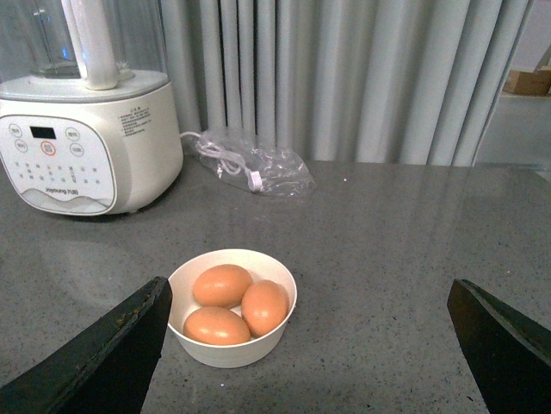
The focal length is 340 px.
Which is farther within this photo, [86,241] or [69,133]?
[86,241]

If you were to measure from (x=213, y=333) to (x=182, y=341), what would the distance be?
24 mm

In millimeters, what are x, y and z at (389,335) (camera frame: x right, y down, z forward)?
(107, 116, 320)

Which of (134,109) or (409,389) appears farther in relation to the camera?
(134,109)

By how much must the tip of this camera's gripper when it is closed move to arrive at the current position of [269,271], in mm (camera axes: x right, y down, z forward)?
(-14, 37, 242)

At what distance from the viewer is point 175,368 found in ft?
0.944

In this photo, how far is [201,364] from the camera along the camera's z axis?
0.292 metres

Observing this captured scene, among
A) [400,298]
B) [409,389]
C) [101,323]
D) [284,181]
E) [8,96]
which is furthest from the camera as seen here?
[284,181]

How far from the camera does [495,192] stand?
22.84 inches

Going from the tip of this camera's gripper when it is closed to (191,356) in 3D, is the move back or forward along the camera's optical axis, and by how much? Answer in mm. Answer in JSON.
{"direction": "forward", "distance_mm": 197}

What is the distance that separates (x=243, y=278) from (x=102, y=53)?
1.002 ft

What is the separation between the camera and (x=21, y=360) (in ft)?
0.961

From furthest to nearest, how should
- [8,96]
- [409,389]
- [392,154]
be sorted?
1. [392,154]
2. [8,96]
3. [409,389]

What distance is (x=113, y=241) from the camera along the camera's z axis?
0.443 metres

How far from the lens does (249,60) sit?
23.81 inches

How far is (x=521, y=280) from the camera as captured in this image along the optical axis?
39.0cm

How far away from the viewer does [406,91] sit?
2.124 feet

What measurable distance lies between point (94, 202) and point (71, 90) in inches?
5.40

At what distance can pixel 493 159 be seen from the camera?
0.690 m

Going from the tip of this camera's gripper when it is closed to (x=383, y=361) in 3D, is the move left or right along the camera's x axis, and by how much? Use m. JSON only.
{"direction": "right", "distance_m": 0.085}

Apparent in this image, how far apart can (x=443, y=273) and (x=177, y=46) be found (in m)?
0.549

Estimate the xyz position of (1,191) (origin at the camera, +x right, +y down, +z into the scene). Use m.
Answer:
(-0.450, -0.032, 0.556)

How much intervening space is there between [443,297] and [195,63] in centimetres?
56.0

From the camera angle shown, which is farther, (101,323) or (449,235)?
(449,235)

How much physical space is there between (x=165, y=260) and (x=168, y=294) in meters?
0.325

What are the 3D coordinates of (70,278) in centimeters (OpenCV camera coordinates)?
(-23.2, 7.6, 38.4)

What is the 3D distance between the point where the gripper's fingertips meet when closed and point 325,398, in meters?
0.210
